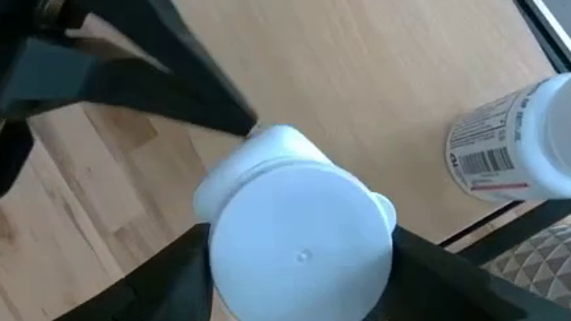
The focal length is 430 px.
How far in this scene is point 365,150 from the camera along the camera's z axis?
0.761 ft

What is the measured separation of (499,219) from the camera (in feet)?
0.754

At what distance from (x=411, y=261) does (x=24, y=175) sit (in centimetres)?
36.5

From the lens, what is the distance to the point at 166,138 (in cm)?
35.6

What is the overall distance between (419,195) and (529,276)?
0.131m

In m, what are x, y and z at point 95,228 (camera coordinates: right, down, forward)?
(-0.162, 0.058, 0.352)

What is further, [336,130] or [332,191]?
[336,130]

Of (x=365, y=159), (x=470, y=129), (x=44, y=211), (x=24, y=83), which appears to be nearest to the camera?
(x=24, y=83)

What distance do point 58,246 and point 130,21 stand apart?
0.936 ft

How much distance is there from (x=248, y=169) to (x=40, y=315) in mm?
336

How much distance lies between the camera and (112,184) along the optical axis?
35.7cm

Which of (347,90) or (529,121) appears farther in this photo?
(347,90)

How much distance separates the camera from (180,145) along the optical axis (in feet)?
1.163

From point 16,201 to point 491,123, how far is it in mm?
360

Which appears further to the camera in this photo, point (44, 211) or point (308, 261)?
point (44, 211)

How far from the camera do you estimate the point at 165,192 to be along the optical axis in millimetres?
353

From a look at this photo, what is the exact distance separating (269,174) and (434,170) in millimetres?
166

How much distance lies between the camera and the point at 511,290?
71mm

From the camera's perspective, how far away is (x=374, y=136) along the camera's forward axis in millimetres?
233

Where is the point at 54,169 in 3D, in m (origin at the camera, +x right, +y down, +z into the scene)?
(-0.199, 0.007, 0.354)

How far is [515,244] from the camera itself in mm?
194

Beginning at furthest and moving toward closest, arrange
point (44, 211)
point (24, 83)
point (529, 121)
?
point (44, 211), point (529, 121), point (24, 83)

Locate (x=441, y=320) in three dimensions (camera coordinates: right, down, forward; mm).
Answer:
(27, 28, 74)
